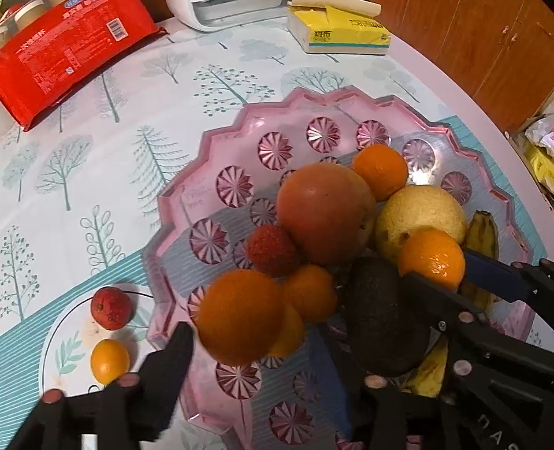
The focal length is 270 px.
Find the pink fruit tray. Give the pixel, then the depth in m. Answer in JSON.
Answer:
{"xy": [206, 146], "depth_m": 0.169}

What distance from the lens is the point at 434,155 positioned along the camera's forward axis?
0.658 ft

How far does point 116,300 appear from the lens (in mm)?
168

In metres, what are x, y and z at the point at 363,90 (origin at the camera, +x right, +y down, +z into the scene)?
(0.113, -0.174, 0.306)

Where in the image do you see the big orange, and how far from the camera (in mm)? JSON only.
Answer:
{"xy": [241, 317], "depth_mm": 108}

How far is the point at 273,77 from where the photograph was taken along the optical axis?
308mm

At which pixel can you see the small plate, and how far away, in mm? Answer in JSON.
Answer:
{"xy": [74, 350], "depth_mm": 169}

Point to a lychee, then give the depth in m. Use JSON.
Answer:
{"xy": [112, 308], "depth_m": 0.164}

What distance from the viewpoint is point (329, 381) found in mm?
81

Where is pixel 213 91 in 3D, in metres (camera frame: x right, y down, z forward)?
(-0.072, -0.164, 0.295)

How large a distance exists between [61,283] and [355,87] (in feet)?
1.03

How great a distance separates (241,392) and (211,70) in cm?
36.3

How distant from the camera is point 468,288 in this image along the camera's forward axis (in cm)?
14.2

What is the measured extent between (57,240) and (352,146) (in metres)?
0.30

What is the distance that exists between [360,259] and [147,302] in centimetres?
16.5

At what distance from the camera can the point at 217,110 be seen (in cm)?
28.0

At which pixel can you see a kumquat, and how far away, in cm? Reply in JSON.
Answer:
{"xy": [110, 361], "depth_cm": 14.9}

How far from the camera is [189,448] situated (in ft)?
0.47

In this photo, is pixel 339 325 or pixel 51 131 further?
pixel 51 131

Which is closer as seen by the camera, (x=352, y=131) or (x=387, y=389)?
(x=387, y=389)

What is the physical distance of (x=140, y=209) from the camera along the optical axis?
227mm
